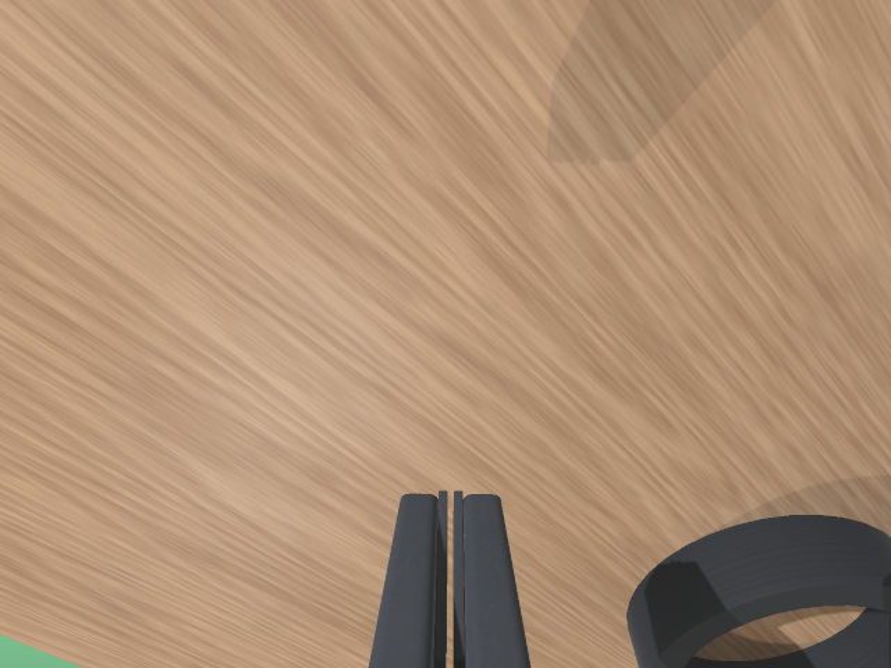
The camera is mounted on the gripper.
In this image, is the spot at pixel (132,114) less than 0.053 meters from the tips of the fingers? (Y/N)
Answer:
N
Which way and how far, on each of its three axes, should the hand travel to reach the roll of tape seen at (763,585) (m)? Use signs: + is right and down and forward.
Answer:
[0.090, 0.069, 0.037]
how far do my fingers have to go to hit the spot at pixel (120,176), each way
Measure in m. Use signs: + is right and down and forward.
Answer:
[-0.071, -0.043, 0.054]
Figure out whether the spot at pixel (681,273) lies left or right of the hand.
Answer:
right
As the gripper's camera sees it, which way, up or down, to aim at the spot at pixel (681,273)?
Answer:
up
